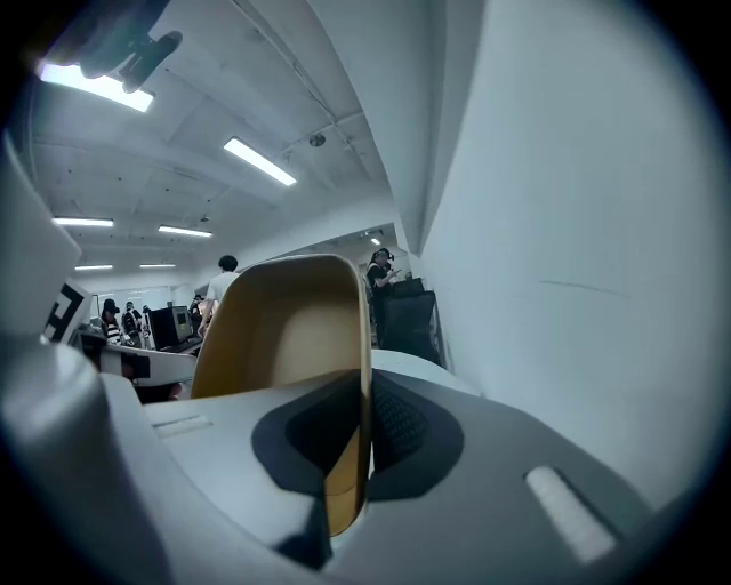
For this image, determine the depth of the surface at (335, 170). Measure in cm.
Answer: approx. 276.5 cm
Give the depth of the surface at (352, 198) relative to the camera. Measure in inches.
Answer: approx. 127.1 in
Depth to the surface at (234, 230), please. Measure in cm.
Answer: approx. 399.8 cm
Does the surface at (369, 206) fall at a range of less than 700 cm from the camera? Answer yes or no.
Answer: yes
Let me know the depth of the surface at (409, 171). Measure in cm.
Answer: approx. 60.2 cm
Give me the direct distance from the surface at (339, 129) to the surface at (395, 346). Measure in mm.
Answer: approx. 2629 mm
